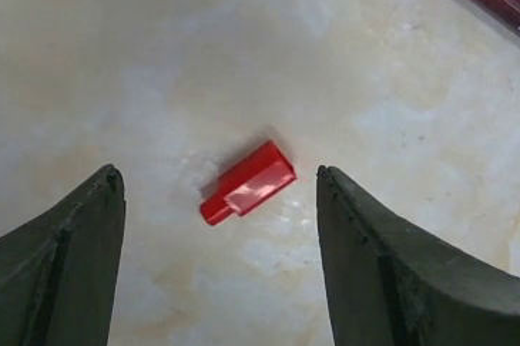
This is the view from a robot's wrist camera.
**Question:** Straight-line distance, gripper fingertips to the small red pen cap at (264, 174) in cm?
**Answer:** 3.3 cm

